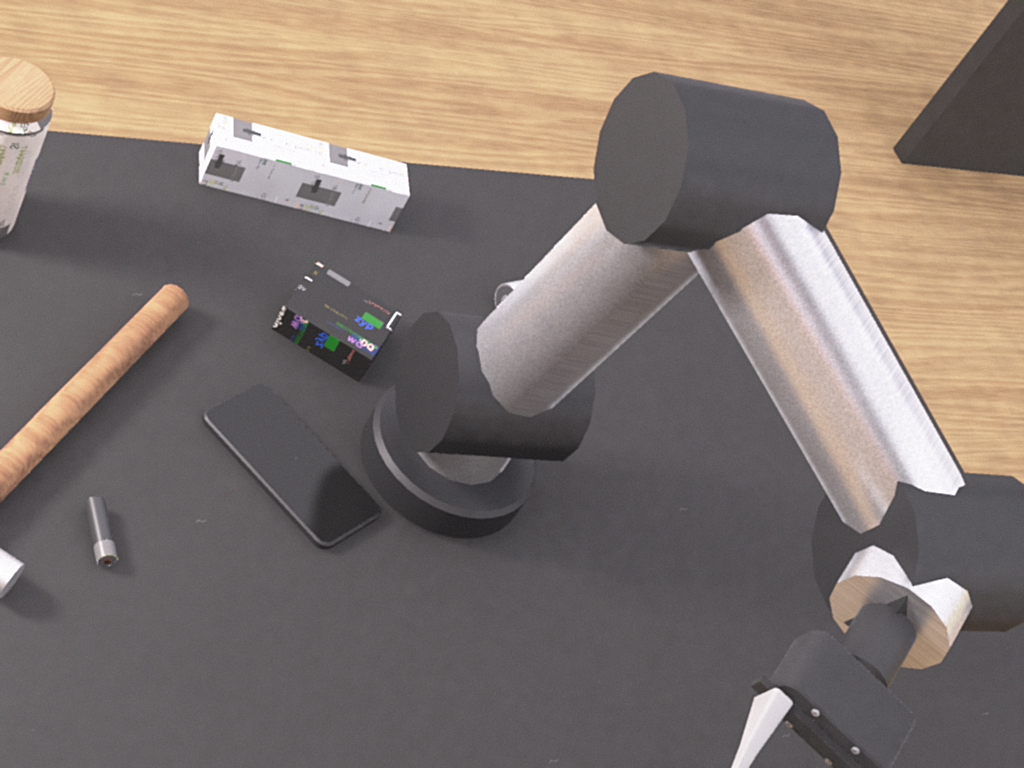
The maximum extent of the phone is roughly 0.5ft.
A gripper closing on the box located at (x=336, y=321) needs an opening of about 0.3ft.
